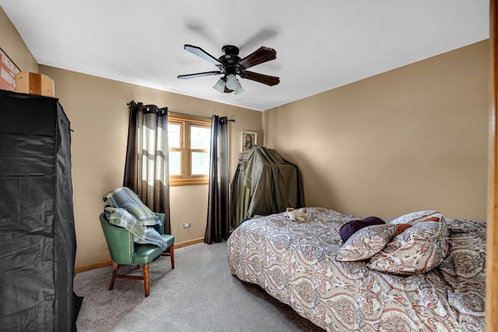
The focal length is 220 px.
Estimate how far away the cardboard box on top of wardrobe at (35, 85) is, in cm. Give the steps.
Opposite edges: (15, 81), (54, 86)
Physical size ≈ 20.2 cm
Size in the image = √((54 − 15)² + (86 − 81)²) = 39 px
Depth = focal length × physical size / size in the image = 220 × 20.2 / 39 = 113.9 cm
